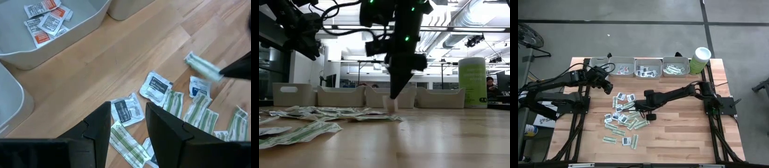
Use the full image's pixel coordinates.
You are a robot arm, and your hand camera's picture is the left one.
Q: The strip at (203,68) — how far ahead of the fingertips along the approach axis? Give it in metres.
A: 0.22 metres
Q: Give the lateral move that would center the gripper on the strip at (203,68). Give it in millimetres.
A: 178 millimetres right
